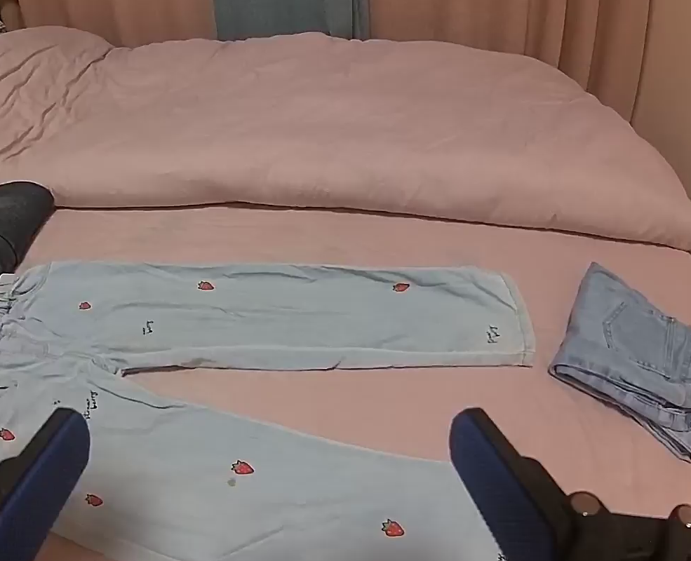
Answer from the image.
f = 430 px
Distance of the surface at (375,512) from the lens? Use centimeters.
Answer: The depth is 31.7 cm.
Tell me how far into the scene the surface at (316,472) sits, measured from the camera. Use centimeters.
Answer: Depth: 34.3 cm.
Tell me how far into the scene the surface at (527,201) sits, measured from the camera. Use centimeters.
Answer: Its depth is about 58.4 cm.
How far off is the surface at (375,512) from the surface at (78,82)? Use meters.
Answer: It comes to 1.175 m.
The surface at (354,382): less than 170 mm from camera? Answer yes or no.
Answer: no
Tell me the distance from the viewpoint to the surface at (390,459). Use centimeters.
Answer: Looks like 35.5 cm.
